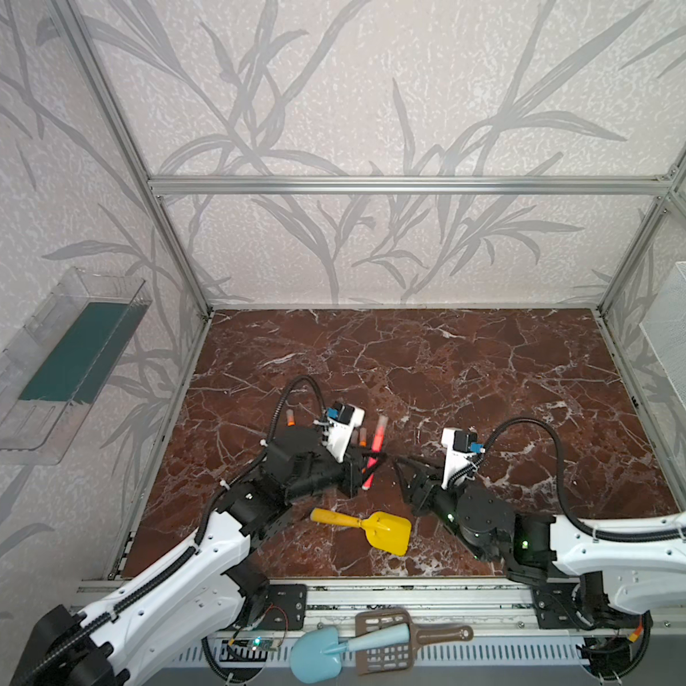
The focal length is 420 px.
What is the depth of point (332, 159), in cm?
94.3
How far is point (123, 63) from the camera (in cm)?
79.0
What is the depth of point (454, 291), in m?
1.247
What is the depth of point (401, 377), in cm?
108.3
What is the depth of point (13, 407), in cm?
64.4
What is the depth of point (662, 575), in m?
0.557
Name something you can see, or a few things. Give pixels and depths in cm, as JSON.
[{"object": "yellow toy shovel", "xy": [387, 531], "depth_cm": 82.4}, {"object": "brown toy sieve scoop", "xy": [401, 657], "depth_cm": 71.1}]
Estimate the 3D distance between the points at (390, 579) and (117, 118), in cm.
104.5
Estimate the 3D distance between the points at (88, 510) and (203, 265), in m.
0.645
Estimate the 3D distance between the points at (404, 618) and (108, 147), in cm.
106.5
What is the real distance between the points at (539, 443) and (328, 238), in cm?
72.7
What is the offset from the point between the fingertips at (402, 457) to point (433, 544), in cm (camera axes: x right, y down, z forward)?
6.4, 19.7, 9.6
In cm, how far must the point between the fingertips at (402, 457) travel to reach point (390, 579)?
25.4
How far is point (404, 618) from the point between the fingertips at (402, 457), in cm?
27.8
